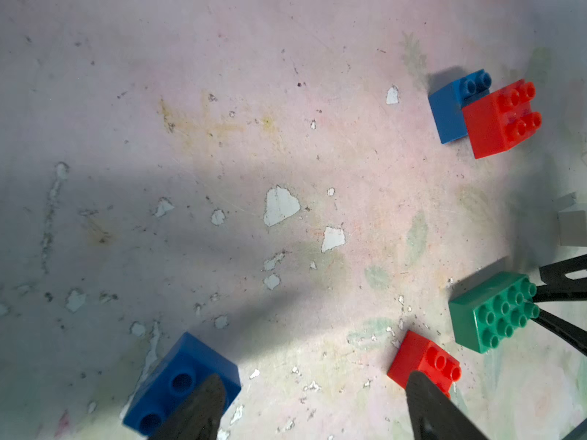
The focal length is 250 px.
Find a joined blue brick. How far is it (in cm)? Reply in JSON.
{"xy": [467, 89], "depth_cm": 15.2}
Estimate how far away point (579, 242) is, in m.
0.226
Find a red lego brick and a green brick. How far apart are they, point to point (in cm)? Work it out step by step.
Red lego brick: pixel (502, 120), depth ≈ 13.8 cm
Green brick: pixel (494, 309), depth ≈ 16.6 cm
Difference in the image plane ≈ 10.8 cm
Depth difference = 16.6 - 13.8 = 2.8 cm
Total distance = √(difference in the image plane² + depth difference²) = √(10.8² + 2.8²) = 11.2 cm
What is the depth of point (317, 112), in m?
0.135
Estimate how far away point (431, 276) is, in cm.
17.0
